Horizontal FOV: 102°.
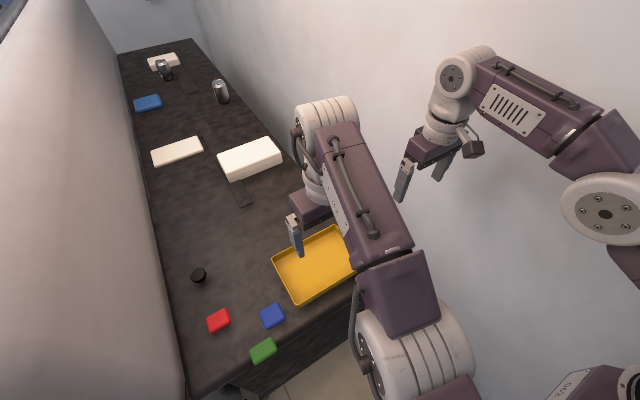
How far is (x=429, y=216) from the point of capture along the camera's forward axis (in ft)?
2.718

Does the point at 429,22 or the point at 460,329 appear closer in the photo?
the point at 460,329

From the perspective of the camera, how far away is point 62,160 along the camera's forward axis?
0.539 m

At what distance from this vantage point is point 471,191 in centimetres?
64.9

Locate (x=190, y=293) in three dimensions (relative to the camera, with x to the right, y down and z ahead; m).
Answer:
(-0.353, 0.255, 0.715)

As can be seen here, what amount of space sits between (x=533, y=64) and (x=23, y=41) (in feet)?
4.430

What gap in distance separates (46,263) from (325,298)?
54.0 centimetres

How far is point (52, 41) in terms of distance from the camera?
2.898ft

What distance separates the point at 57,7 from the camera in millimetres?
1166

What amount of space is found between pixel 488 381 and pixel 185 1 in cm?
346.3

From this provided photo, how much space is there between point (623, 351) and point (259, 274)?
2.599ft

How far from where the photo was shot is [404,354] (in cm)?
22.0

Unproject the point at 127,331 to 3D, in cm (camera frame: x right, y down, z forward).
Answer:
(-34.8, 23.8, 47.4)

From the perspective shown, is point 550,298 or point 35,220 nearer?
point 35,220

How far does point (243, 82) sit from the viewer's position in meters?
2.172

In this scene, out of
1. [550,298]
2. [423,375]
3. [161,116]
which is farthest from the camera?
[161,116]

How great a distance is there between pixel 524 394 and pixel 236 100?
1655 millimetres

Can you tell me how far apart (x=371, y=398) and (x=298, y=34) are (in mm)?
1563

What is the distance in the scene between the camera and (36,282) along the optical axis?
1.131 ft

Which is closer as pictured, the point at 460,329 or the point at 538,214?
the point at 460,329

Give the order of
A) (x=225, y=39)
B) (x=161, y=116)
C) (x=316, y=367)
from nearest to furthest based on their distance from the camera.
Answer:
(x=316, y=367)
(x=161, y=116)
(x=225, y=39)

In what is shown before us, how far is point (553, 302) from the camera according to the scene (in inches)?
22.96

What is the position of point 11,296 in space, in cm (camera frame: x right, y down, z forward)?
(-36.7, 11.5, 31.2)
